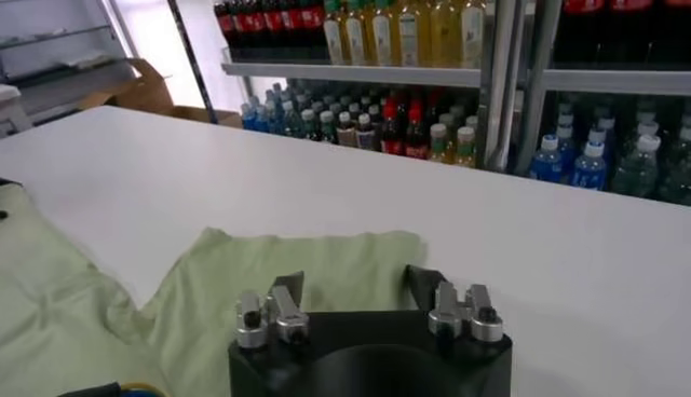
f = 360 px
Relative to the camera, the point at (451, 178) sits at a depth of 0.31 metres.
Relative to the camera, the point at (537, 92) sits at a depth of 0.69 metres.
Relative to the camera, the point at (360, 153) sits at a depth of 0.38 metres.
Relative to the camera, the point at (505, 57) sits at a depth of 0.62 metres.
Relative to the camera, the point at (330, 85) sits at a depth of 1.24 metres.
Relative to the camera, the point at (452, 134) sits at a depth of 0.91 metres.
